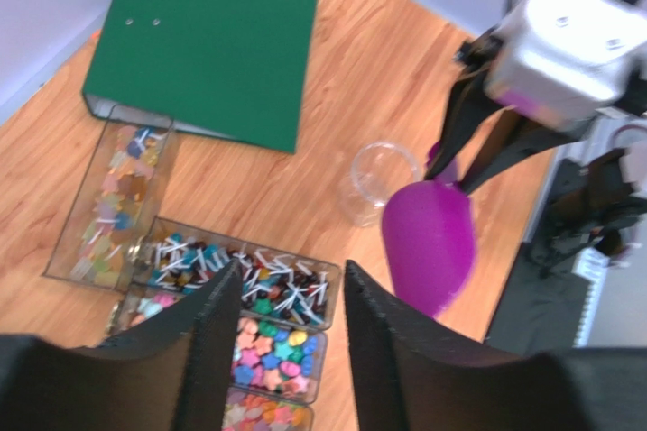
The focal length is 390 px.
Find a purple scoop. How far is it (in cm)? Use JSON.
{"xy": [429, 236], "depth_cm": 20.5}
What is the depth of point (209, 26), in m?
0.547
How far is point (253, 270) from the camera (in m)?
0.487
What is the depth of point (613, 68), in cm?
14.1
